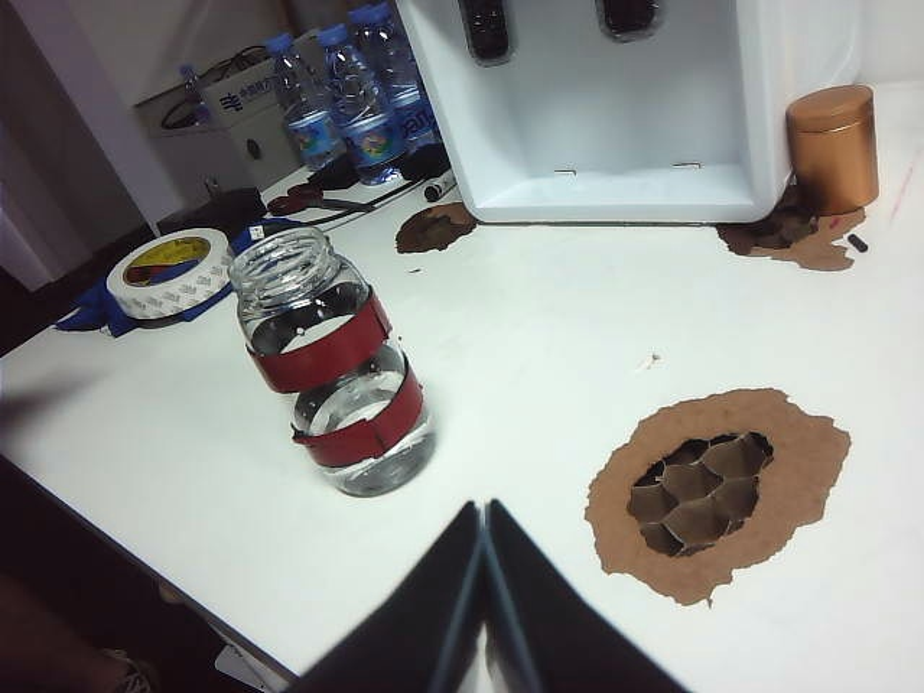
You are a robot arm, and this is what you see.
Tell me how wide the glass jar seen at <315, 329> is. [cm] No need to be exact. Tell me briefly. About 6 centimeters.
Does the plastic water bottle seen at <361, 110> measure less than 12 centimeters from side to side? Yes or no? Yes
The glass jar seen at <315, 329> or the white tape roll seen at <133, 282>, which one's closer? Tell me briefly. Pretty sure it's the glass jar.
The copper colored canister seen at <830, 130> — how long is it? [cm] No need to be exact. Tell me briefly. It measures roughly 7 centimeters.
